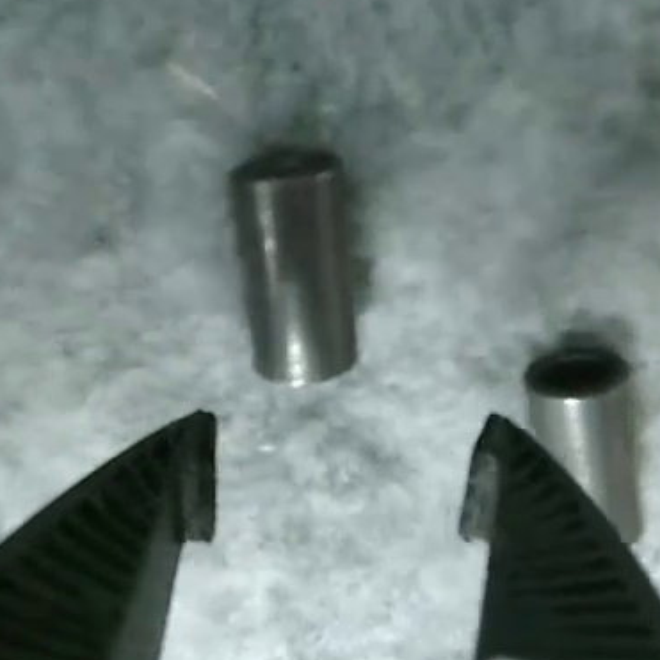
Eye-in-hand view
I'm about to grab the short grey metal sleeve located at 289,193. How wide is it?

1.7 cm

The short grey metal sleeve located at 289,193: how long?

3.8 cm

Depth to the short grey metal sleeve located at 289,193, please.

11.7 cm

